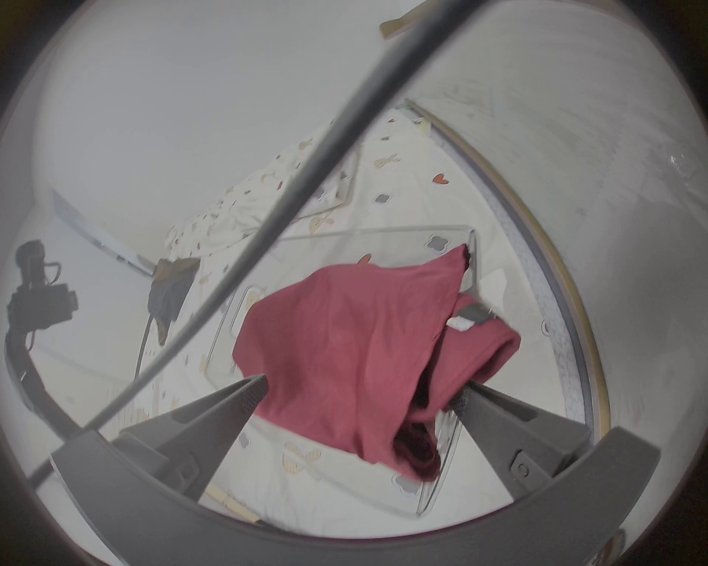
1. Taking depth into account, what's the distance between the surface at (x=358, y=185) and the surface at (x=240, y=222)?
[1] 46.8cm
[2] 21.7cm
[1]
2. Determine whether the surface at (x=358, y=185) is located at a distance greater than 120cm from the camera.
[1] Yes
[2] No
[2]
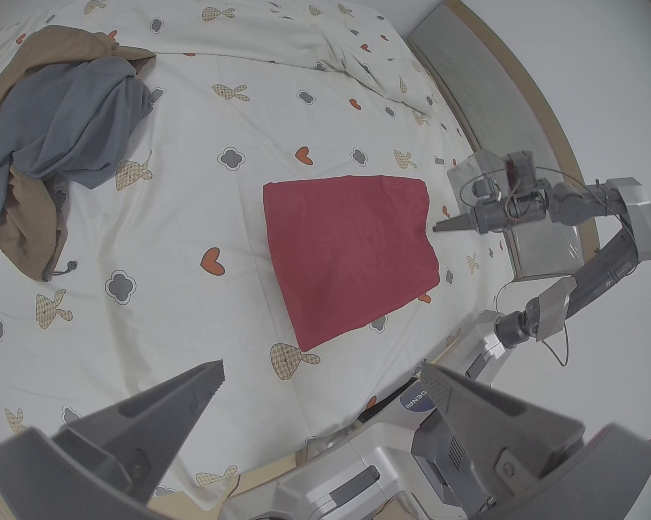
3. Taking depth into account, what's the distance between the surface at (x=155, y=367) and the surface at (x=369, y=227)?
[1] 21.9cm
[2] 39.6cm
[2]
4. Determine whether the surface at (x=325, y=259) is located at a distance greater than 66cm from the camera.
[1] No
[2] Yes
[1]
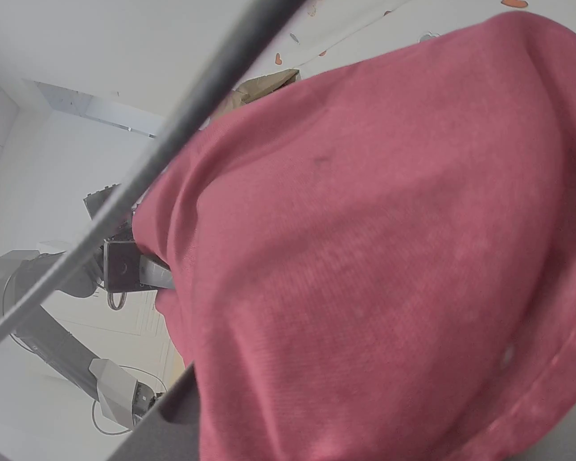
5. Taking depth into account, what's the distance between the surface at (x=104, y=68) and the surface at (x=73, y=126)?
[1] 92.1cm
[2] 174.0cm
[2]
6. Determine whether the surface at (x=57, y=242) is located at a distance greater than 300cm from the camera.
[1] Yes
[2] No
[2]
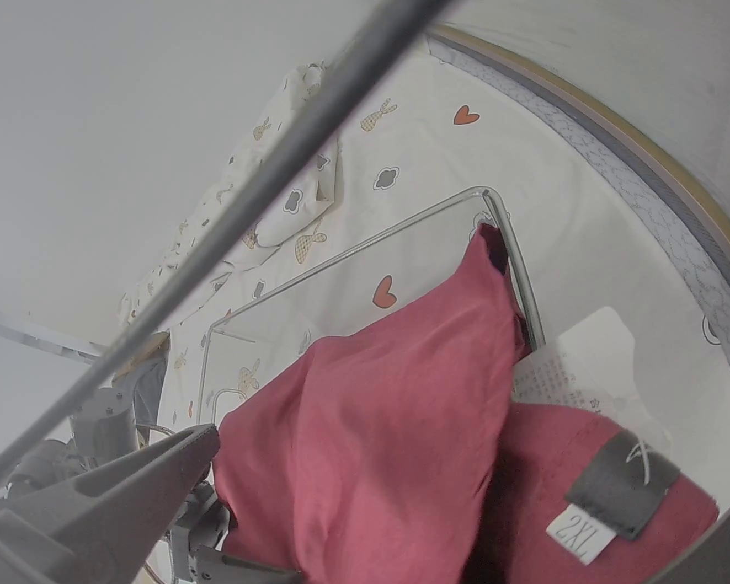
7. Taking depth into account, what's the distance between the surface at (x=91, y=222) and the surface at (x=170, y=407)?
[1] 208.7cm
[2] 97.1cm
[2]
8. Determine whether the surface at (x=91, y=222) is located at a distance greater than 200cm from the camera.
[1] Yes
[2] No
[2]
